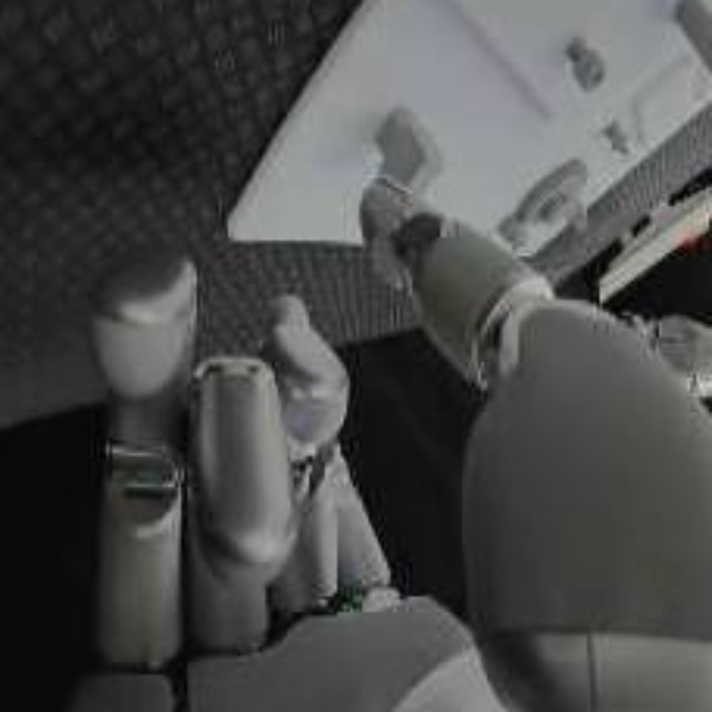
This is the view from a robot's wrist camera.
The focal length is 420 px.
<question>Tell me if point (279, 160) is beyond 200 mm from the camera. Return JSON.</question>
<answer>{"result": false}</answer>
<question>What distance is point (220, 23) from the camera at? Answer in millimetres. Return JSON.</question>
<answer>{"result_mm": 97}</answer>
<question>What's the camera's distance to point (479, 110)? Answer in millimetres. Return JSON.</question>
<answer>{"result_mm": 173}</answer>
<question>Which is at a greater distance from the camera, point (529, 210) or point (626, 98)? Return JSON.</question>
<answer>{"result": "point (529, 210)"}</answer>
